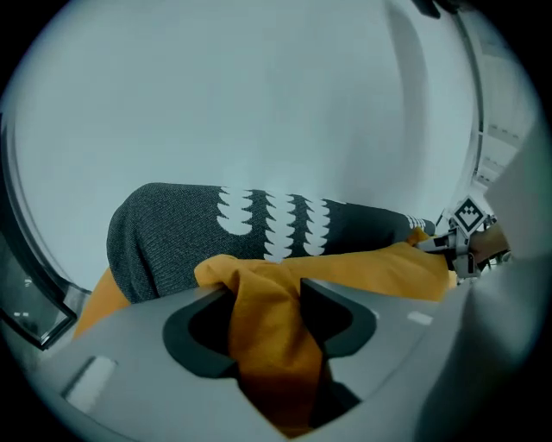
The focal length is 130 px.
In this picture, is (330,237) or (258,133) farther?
(330,237)

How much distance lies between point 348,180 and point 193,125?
0.30 metres

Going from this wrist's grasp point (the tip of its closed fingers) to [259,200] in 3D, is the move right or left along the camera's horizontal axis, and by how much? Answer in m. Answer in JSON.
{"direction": "left", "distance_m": 0.030}

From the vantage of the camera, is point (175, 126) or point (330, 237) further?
point (330, 237)

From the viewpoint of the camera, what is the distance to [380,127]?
0.20 meters

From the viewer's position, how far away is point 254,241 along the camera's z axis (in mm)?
180

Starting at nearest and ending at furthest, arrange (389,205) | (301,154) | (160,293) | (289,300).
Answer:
(289,300) → (160,293) → (301,154) → (389,205)

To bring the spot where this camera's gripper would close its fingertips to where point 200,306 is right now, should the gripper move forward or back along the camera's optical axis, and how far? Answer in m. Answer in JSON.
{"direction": "back", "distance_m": 0.061}

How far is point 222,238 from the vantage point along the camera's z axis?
0.17 meters

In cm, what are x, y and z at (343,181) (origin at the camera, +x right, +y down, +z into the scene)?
(14.9, -8.4, 25.3)

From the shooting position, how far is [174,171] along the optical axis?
0.556ft

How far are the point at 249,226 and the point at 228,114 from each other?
0.17 meters

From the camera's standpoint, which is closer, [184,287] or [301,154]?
[184,287]

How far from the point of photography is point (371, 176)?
26.2 cm

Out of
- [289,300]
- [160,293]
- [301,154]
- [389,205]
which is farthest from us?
[389,205]

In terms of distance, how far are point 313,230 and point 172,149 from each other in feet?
0.84

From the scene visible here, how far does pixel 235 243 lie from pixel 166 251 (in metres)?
0.10

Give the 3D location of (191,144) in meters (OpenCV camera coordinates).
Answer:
(-0.122, -0.114, 0.158)

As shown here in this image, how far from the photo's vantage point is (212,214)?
0.540 feet

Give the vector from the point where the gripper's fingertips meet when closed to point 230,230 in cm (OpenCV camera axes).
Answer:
(-6.6, -4.1, 5.9)

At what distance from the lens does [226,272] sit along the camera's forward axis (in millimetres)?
81

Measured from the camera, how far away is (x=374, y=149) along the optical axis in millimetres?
228

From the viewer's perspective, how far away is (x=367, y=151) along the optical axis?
22.7 centimetres

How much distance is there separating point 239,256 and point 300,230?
10.0cm

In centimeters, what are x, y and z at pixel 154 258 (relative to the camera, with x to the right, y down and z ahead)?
(-16.6, 5.2, 14.0)

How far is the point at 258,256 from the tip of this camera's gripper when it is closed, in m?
0.08

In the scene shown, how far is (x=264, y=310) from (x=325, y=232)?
17.2cm
